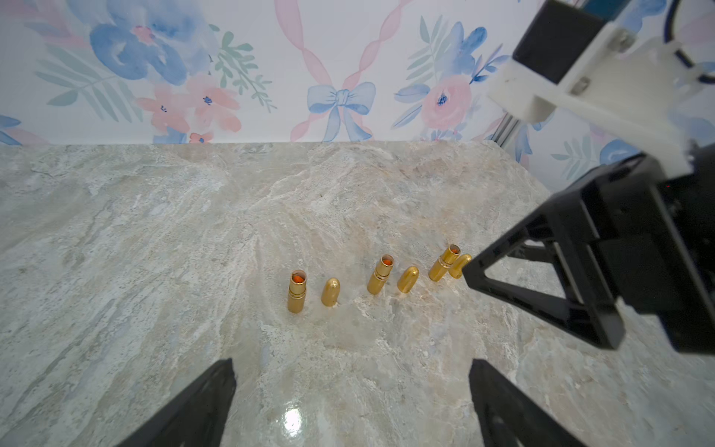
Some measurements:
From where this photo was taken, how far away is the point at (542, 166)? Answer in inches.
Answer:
25.8 inches.
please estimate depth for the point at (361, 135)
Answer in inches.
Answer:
22.7 inches.
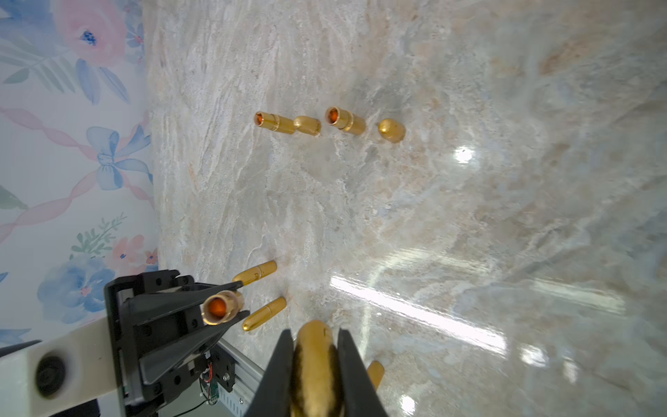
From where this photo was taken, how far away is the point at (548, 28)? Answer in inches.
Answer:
7.0 inches.
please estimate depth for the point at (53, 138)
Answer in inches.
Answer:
19.8 inches.
